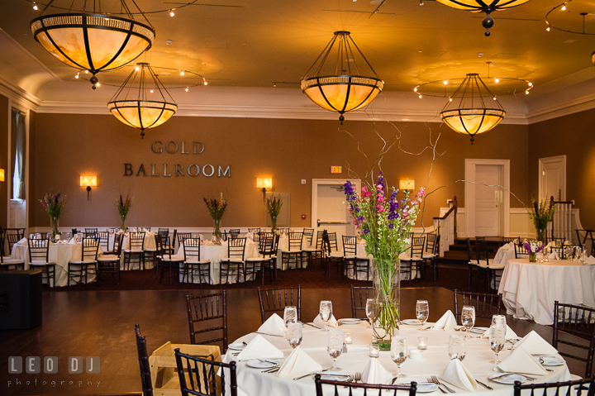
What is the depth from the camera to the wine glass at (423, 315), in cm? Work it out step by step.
Opposite edges: (421, 299), (421, 327)
True size parallel to the image plane ≈ 16.4 cm
Size in the image = 327 - 299 = 28 px
Focal length ≈ 500 px
Distance from the camera = focal length · true size / size in the image = 500 · 16.4 / 28 = 292.9 cm
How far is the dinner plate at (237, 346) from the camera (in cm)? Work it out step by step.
Opposite edges: (228, 347), (246, 345)
True size parallel to the image plane ≈ 10.9 cm
Size in the image = √((246 - 228)² + (347 - 345)²) = 18 px
Distance from the camera = focal length · true size / size in the image = 500 · 10.9 / 18 = 302.8 cm
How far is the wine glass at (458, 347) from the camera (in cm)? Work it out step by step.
Opposite edges: (461, 335), (461, 361)
True size parallel to the image plane ≈ 12.7 cm
Size in the image = 361 - 335 = 26 px
Distance from the camera = focal length · true size / size in the image = 500 · 12.7 / 26 = 244.2 cm
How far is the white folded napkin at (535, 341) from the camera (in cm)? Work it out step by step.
Opposite edges: (513, 347), (554, 348)
True size parallel to the image plane ≈ 22.3 cm
Size in the image = √((554 - 513)² + (348 - 347)²) = 41 px
Distance from the camera = focal length · true size / size in the image = 500 · 22.3 / 41 = 272.0 cm
